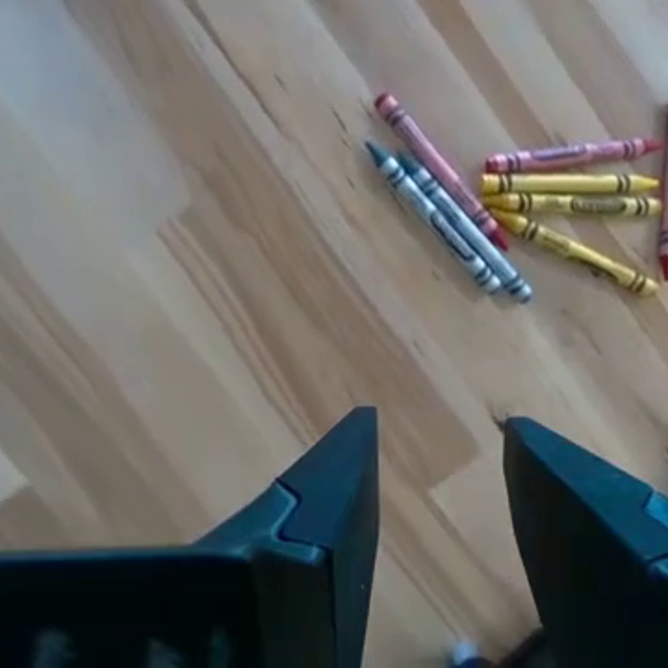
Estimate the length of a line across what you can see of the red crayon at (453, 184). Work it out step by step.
Actual size ≈ 9.1 cm
Opposite edges: (378, 95), (506, 247)
Size in pixels = √((506 − 378)² + (247 − 95)²) = 199 px
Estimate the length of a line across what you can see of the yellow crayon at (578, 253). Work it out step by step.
Actual size ≈ 9.1 cm
Opposite edges: (491, 211), (654, 290)
Size in pixels = √((654 − 491)² + (290 − 211)²) = 181 px
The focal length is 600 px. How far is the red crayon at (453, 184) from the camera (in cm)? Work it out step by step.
Distance = focal length × actual size / size in pixels = 600 × 9.1 / 199 = 27.4 cm
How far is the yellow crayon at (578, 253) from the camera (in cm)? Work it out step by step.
Distance = focal length × actual size / size in pixels = 600 × 9.1 / 181 = 30.2 cm
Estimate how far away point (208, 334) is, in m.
0.266
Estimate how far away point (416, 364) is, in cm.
28.3
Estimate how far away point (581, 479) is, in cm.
7.9
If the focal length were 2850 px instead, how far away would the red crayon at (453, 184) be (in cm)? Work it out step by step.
Distance = focal length × actual size / size in pixels = 2850 × 9.1 / 199 = 130.3 cm
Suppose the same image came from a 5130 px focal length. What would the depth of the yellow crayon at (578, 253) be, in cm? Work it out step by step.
Distance = focal length × actual size / size in pixels = 5130 × 9.1 / 181 = 257.9 cm
